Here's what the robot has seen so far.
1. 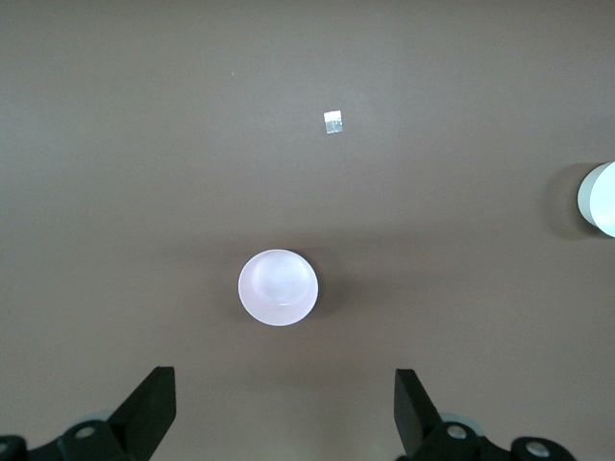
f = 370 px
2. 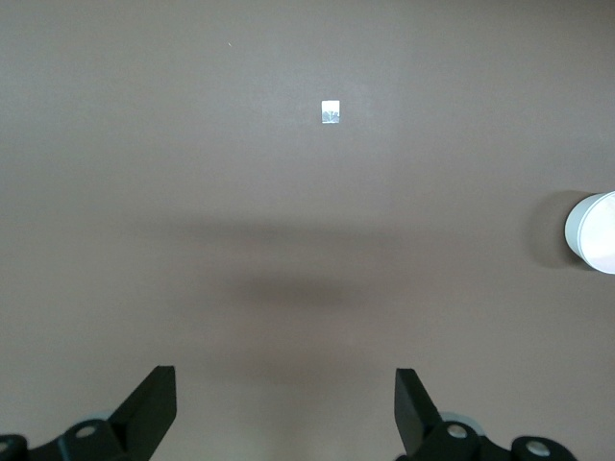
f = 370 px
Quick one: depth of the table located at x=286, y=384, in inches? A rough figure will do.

Approximately 24 in.

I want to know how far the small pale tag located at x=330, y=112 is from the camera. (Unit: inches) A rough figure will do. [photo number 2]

Looks like 20 in.

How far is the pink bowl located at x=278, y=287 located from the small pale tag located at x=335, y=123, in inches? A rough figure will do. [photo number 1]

It comes to 11 in.

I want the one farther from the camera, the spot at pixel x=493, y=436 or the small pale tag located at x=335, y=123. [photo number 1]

My answer is the spot at pixel x=493, y=436.

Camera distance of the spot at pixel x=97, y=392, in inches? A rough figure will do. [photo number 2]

Estimated at 24 in.

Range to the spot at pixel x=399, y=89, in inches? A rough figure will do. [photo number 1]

21 in or so.

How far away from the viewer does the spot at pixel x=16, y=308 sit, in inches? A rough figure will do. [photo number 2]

It's roughly 23 in from the lens.

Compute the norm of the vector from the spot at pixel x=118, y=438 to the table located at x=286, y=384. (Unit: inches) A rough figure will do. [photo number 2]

Approximately 21 in.

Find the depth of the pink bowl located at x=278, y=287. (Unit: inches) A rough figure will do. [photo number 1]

The camera is 24 in from the pink bowl located at x=278, y=287.

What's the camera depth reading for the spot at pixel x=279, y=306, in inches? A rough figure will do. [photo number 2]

It's about 23 in away.

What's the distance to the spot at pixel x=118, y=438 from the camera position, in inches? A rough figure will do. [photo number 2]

Looks like 4 in.

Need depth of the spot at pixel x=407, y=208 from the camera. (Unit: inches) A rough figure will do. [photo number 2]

About 22 in.

